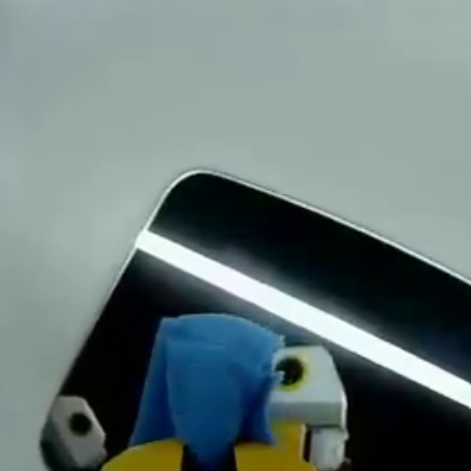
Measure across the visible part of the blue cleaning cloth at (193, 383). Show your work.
Actual span ≈ 4.0 cm
Opposite edges: (147, 372), (265, 402)
Span in the image = √((265 − 147)² + (402 − 372)²) = 122 px
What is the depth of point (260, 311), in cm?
13.8
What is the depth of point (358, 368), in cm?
12.3
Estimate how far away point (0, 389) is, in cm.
16.7
